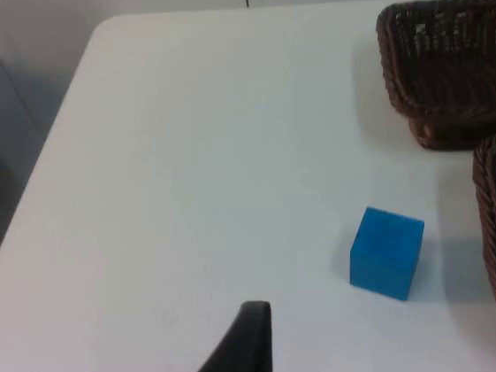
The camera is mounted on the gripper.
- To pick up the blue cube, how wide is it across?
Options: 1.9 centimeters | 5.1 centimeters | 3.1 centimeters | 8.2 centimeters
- 5.1 centimeters
